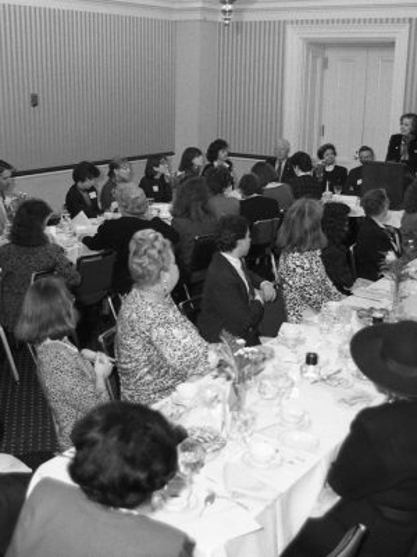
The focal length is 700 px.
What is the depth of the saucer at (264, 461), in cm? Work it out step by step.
Edges: (244, 460), (280, 460)
True span ≈ 13.8 cm
Apparent span = 280 - 244 = 36 px
Distance from the camera = focal length × true span / apparent span = 700 × 13.8 / 36 = 268.3 cm
